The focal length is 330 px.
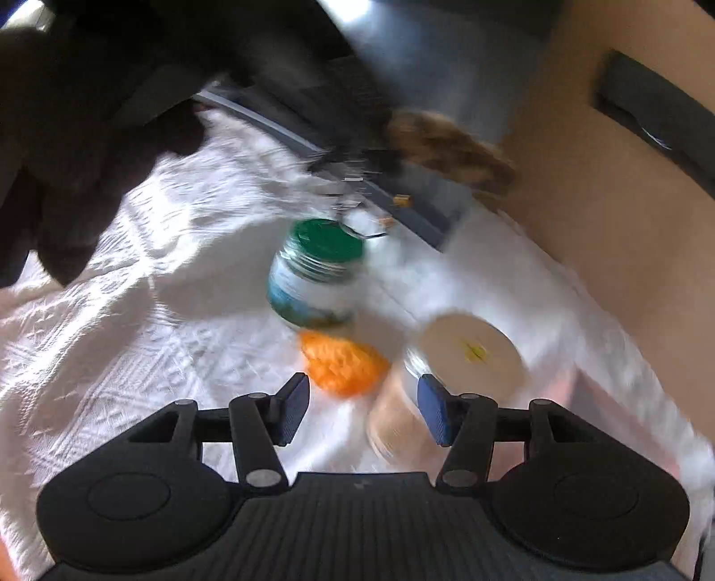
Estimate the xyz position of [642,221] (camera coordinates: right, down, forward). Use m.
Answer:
(0.316, -0.092, 0.278)

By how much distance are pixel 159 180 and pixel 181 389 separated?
291mm

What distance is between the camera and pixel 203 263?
282 millimetres

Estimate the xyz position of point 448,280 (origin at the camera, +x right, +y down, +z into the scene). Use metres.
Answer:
(0.094, -0.024, 0.371)

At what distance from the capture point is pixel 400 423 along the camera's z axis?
202 millimetres

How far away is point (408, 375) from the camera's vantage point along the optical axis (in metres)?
0.191

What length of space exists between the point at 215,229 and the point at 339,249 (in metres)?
0.136

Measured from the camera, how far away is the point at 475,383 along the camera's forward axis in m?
0.169

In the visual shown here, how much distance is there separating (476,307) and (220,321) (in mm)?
260

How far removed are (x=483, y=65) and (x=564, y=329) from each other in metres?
0.278

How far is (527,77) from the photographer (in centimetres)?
21.8

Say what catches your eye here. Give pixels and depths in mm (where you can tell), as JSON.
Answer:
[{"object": "green-lidded glass jar", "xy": [317, 272]}, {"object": "white textured cloth", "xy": [134, 321], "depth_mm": 230}, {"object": "beige-lidded jar", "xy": [465, 357], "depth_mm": 182}]

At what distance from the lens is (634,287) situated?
11.98 inches

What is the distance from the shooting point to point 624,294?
0.316 m

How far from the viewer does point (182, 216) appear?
1.008ft

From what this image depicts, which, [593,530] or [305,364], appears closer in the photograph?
[593,530]

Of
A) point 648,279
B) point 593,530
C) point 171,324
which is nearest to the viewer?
point 593,530

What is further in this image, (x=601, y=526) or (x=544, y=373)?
(x=544, y=373)
